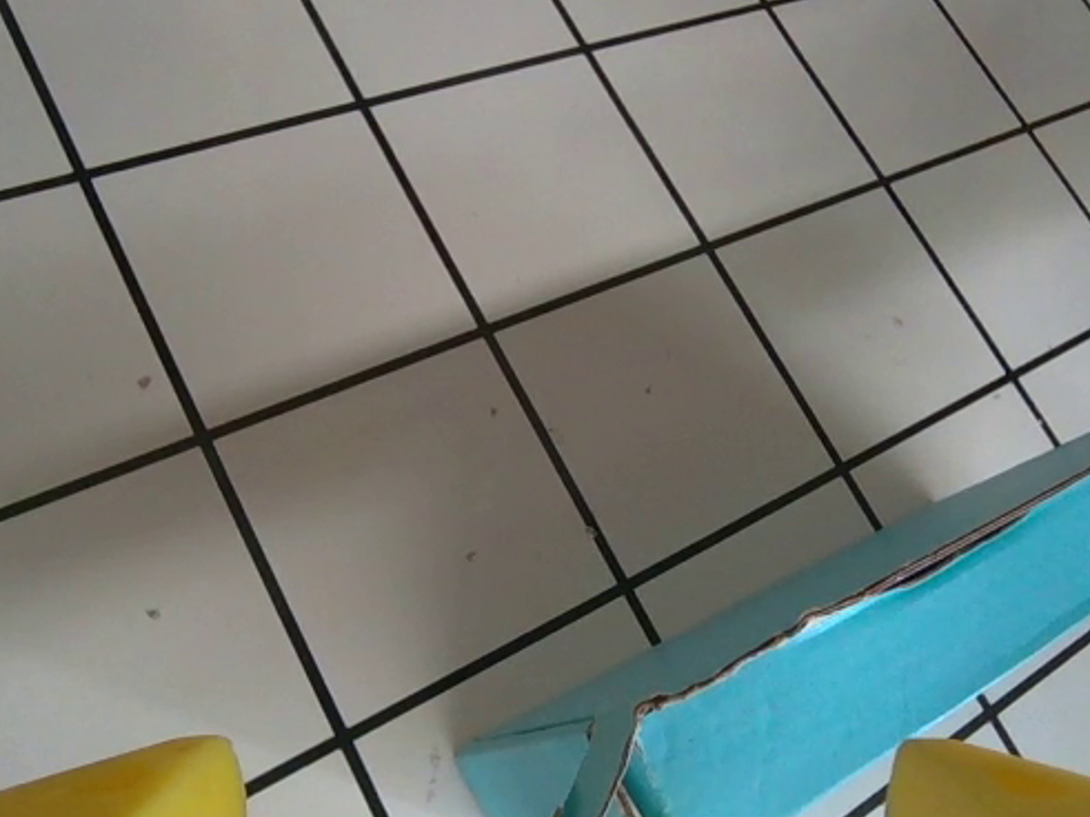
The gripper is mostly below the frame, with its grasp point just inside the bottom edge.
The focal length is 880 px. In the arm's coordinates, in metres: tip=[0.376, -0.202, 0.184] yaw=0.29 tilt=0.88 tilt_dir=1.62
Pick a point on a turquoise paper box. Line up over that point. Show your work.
Turquoise paper box: at (655, 771)
Going straight down, the gripper lands at: (385, 799)
Error right in the picture ≈ 0.029 m
Error up in the picture ≈ 0.004 m
Picture right, in the arm's axes = (cos(yaw), sin(yaw)) = (cos(0.29), sin(0.29)) = (0.958, 0.286)
Picture up, in the arm's axes = (-sin(yaw), cos(yaw)) = (-0.286, 0.958)
Move = error right * picture right + error up * picture up = 0.029 * (0.958, 0.286) + 0.004 * (-0.286, 0.958) = (0.027, 0.012) m
Goal = tip + move = (0.376, -0.202) + (0.027, 0.012) = (0.403, -0.190) m
Length of the move = sqrt(0.027^2 + 0.012^2) = 0.030 m
Lined up to begin with (within 0.02 m)? 0.030 >= 0.02, so no
